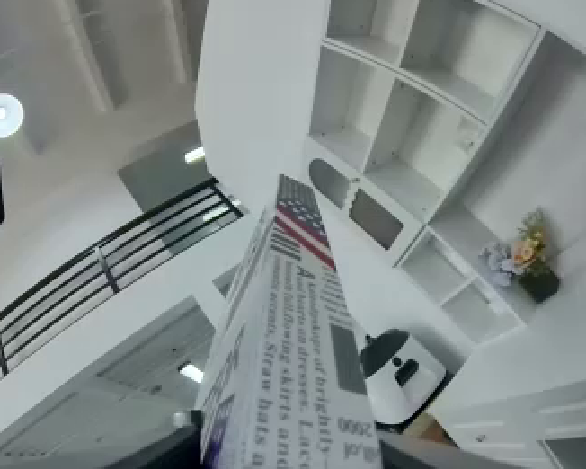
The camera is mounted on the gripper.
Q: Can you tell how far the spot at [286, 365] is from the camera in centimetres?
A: 7.5cm
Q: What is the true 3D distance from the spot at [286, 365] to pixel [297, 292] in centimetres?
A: 3.4cm
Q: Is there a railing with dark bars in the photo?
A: Yes, there is a railing with dark bars on the left side.
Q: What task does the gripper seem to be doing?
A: It seems to be holding or moving an item covered in newspaper-style print.
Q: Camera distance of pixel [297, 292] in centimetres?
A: 10.5cm
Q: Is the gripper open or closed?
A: Closed around an object
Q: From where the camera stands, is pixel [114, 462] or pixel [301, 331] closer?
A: pixel [114, 462]
